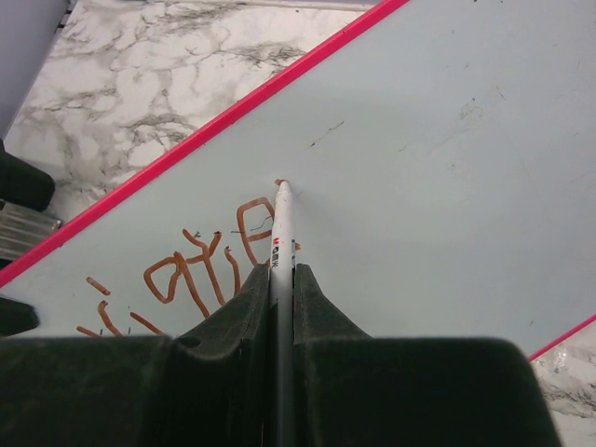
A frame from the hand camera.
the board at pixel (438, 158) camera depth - 19.7 cm.
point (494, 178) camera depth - 21.1 cm.
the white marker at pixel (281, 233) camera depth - 15.2 cm.
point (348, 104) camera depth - 17.3 cm.
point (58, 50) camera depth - 58.6 cm.
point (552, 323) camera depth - 28.9 cm.
